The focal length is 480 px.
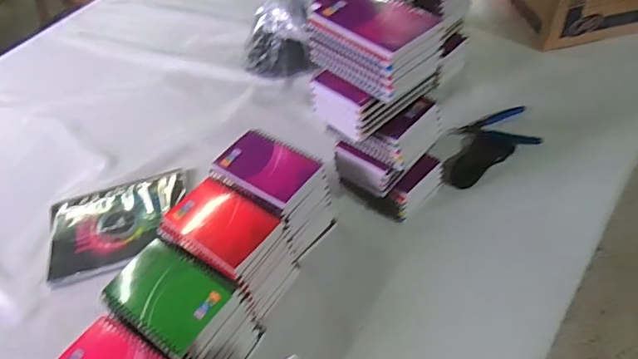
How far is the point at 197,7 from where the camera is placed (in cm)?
113.8

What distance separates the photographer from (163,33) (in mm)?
1101

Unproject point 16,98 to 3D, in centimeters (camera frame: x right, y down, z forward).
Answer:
(-62.9, -16.8, 99.5)

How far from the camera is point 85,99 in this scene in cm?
97.1

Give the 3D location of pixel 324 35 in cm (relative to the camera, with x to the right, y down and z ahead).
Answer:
(0.6, -16.5, 54.8)

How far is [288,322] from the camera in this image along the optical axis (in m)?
0.632

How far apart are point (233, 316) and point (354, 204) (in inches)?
10.06

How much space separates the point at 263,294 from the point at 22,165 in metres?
0.545

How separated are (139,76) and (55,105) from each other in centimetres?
17.2

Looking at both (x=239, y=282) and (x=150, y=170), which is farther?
(x=150, y=170)

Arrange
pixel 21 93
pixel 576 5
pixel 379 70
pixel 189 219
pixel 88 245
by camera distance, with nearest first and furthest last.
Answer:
1. pixel 379 70
2. pixel 189 219
3. pixel 88 245
4. pixel 576 5
5. pixel 21 93

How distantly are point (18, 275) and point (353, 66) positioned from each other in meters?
0.570

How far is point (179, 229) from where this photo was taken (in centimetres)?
57.1

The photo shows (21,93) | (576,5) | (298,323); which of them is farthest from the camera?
(21,93)

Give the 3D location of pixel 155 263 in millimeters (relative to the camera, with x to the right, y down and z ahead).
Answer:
(-184, 95, 539)

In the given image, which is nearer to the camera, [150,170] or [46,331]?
[46,331]

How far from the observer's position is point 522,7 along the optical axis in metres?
0.911

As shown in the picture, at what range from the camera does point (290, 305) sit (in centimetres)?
64.0

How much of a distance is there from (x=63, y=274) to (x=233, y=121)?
368 millimetres

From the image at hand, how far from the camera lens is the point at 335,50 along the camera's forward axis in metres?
0.543

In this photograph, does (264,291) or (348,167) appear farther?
(348,167)

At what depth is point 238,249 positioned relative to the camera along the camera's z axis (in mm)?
542

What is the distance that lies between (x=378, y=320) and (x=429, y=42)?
380 mm
